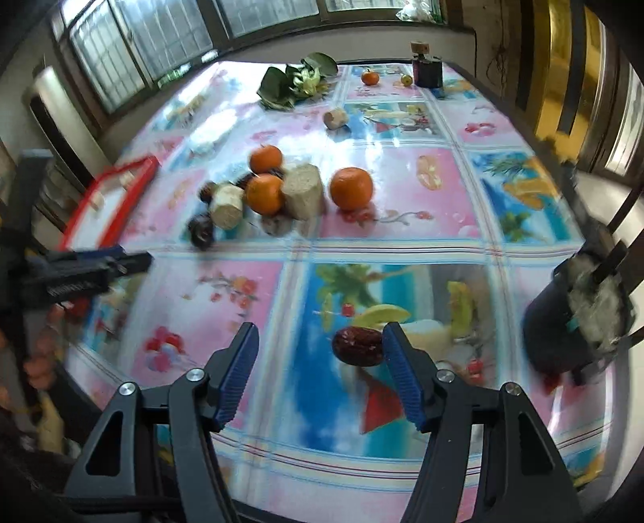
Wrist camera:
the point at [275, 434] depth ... 0.118 m
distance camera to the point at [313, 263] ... 0.178 m
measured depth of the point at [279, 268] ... 0.182 m
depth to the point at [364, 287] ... 0.159 m
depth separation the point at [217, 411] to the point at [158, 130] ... 0.341 m
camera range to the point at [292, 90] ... 0.387 m
